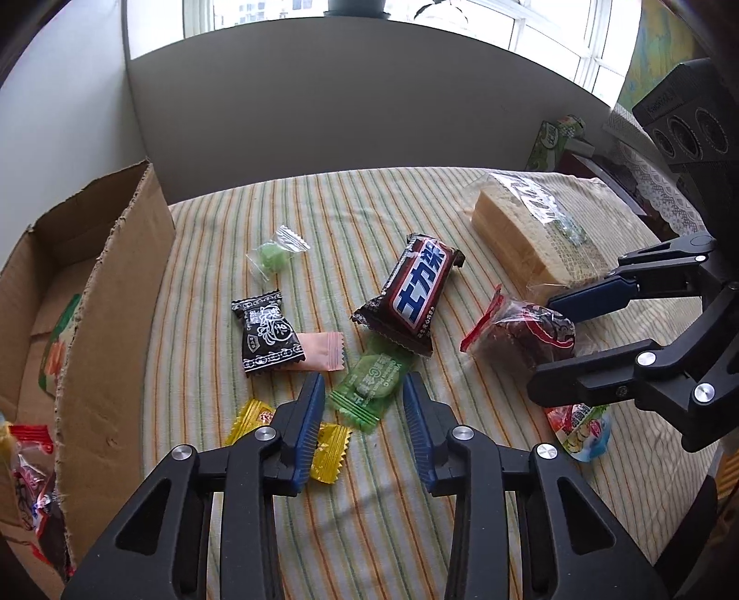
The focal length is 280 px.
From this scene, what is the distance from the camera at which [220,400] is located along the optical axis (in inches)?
4.56

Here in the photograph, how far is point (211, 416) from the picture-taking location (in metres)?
0.110

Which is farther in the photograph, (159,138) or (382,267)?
(159,138)

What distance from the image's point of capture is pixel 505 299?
153 mm

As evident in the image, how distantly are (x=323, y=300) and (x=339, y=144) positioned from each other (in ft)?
1.923

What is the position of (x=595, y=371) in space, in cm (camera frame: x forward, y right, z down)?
(7.1, 7.8, 2.2)

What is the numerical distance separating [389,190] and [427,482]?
0.696 ft

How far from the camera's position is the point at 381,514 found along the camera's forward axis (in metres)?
0.092

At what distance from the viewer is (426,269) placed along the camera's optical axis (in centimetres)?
14.7

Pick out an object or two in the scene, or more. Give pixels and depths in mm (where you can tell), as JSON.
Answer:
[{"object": "striped tablecloth", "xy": [324, 208], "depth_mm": 201}, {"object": "green candy packet", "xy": [370, 386], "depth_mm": 123}, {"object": "black candy", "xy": [268, 333], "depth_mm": 127}, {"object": "cardboard box", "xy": [106, 296]}]

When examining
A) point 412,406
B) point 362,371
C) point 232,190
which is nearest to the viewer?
point 412,406

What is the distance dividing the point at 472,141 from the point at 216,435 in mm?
857

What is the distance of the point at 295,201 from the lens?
8.09 inches

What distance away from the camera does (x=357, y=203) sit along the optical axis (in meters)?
0.207

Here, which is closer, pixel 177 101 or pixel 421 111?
pixel 177 101

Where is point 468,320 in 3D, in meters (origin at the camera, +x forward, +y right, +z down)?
(0.153, 0.059, 0.008)

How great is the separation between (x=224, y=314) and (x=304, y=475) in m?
0.104

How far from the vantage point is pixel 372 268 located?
0.559 ft
